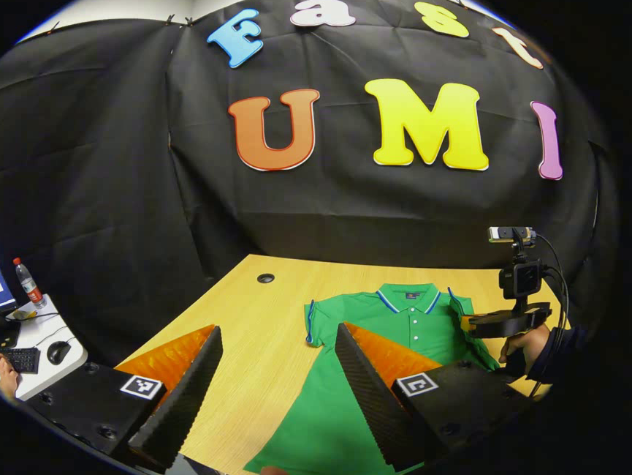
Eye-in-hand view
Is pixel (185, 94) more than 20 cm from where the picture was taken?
Yes
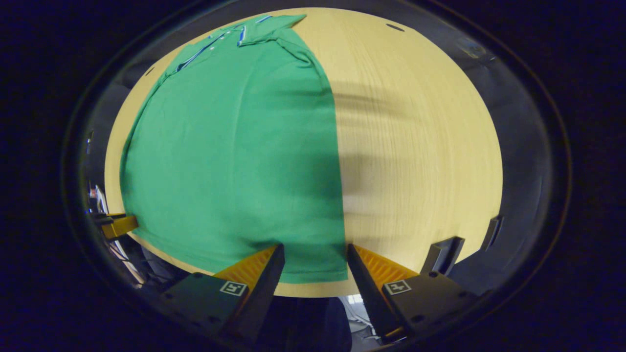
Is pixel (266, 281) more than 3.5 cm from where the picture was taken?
Yes
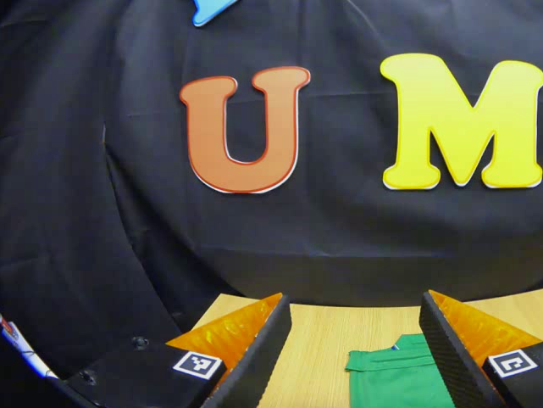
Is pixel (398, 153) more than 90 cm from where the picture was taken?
No
